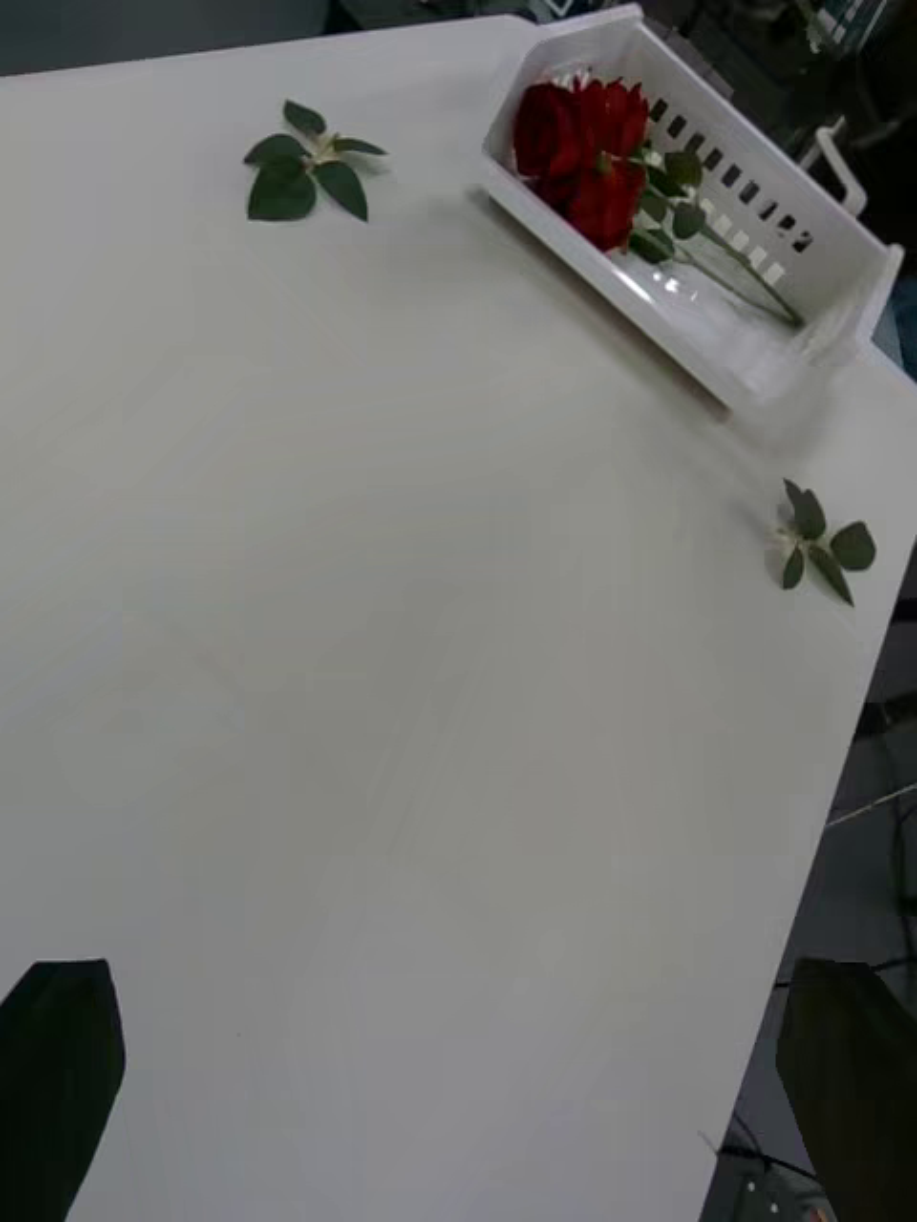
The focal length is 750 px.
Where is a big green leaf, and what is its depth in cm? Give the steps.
Position in the image: (339, 180)
Edge pixels: (324, 164), (368, 209)
Size in pixels = sqrt((368 - 324)^2 + (209 - 164)^2) = 63 px
Physical size ≈ 4.7 cm
Distance = focal length * physical size / size in pixels = 750 * 4.7 / 63 = 56.0 cm
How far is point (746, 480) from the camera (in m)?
0.640
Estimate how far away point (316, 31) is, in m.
2.181
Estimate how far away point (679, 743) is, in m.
0.468
